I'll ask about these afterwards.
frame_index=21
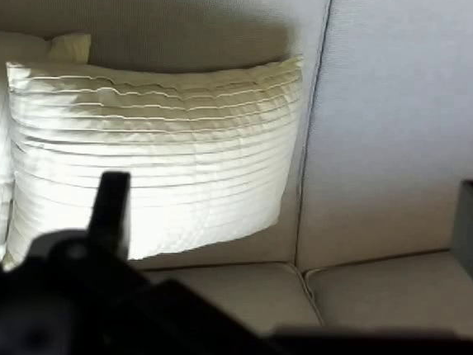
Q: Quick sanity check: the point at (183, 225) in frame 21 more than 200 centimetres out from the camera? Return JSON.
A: {"answer": false}
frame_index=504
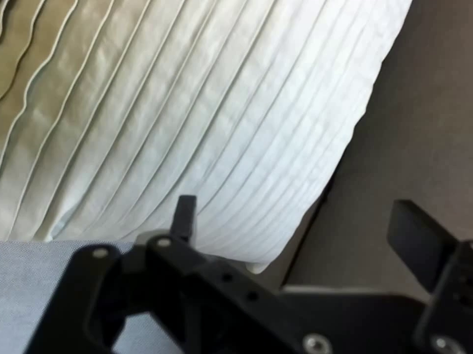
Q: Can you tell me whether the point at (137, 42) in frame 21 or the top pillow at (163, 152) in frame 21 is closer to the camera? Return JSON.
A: {"answer": "top pillow at (163, 152) in frame 21"}
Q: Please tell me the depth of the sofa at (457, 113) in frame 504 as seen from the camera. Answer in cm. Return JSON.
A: {"answer_cm": 33.8}
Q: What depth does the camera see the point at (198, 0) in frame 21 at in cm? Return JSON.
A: {"answer_cm": 79.3}
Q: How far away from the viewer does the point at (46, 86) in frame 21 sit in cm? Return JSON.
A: {"answer_cm": 59.8}
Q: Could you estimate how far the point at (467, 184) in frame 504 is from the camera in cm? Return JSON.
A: {"answer_cm": 31.9}
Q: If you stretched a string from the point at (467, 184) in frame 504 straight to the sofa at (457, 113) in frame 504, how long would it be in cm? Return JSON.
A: {"answer_cm": 6.7}
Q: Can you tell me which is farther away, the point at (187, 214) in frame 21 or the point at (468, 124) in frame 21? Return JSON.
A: {"answer": "point at (468, 124) in frame 21"}
